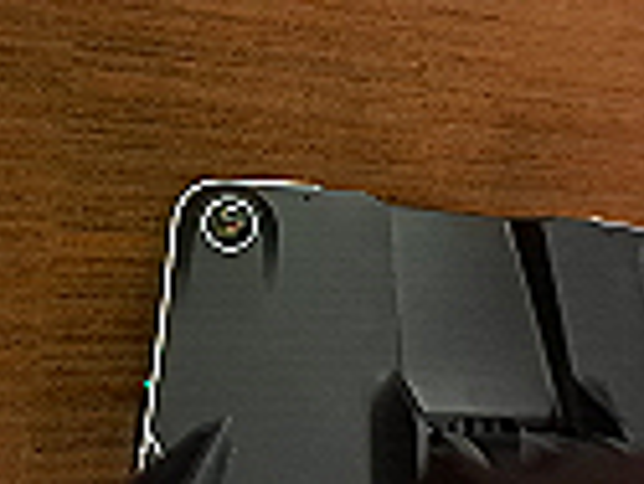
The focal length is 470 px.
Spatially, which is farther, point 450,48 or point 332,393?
point 450,48

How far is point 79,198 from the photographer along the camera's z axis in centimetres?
67.4

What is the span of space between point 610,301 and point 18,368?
2.461 feet

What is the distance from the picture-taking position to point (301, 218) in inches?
18.86

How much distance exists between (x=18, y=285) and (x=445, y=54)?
2.727 feet

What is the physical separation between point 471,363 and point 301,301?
0.195m

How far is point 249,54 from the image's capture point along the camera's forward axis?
0.795 m

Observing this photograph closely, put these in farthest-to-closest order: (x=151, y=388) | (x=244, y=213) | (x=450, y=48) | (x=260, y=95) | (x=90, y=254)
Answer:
(x=450, y=48), (x=260, y=95), (x=90, y=254), (x=244, y=213), (x=151, y=388)

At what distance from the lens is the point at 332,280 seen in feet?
1.529

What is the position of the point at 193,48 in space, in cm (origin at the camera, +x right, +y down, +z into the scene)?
(-22.1, -33.1, 78.9)

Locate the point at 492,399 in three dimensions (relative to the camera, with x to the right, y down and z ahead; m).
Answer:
(0.173, 0.161, 0.486)

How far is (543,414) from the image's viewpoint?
0.496m

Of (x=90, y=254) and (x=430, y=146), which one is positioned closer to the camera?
(x=90, y=254)

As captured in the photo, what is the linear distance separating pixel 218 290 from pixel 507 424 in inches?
12.50

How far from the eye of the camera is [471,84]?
0.889m

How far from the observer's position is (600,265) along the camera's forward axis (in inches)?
21.94

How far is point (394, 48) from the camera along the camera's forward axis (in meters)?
0.886

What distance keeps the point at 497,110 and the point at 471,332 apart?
0.535m

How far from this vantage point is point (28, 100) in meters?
0.700

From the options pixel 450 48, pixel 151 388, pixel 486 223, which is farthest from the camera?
pixel 450 48

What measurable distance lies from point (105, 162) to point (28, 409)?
365 millimetres

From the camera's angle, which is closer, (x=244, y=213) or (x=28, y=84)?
(x=244, y=213)

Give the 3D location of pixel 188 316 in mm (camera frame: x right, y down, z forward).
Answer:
(-123, 69, 424)
